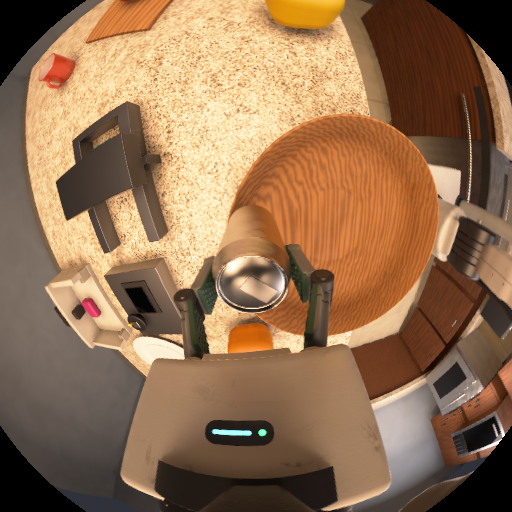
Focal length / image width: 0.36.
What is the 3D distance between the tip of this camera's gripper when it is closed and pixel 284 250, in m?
0.038

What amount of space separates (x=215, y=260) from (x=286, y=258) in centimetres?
5.0

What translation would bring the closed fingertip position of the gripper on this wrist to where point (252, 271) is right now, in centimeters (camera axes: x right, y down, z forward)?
(0.0, 0.0, -3.8)

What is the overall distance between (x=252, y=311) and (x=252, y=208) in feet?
0.365

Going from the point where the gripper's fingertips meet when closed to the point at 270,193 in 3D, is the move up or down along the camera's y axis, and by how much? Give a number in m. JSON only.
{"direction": "up", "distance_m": 0.124}

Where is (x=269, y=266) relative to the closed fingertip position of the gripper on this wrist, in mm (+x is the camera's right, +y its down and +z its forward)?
(11, -3, -39)

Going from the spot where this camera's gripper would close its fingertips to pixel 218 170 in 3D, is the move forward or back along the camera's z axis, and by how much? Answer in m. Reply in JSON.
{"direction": "forward", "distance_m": 0.176}

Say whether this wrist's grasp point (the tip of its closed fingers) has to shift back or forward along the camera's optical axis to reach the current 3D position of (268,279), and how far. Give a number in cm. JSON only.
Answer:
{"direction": "back", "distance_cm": 3.5}

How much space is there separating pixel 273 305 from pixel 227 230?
0.076 meters

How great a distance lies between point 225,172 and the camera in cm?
33.7

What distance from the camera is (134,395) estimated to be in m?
2.420

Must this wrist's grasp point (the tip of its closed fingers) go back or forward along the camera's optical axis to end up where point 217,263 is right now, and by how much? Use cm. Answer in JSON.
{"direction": "back", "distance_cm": 3.3}

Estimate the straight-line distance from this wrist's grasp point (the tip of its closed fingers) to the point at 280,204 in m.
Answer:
0.221

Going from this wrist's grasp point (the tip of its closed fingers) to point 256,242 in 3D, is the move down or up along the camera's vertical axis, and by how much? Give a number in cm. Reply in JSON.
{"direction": "up", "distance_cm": 1.9}

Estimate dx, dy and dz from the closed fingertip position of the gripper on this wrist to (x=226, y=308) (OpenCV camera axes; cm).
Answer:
(-8.1, 13.9, 34.8)

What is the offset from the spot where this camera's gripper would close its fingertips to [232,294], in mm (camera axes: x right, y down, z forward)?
(-14, 18, -29)

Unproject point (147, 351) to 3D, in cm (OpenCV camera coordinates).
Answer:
(-47.4, 41.8, 63.7)

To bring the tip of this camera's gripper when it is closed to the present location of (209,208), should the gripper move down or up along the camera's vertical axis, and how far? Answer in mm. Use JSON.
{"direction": "up", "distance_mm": 110}

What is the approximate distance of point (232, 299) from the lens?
13.2cm

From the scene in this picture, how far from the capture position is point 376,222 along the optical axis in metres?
0.369
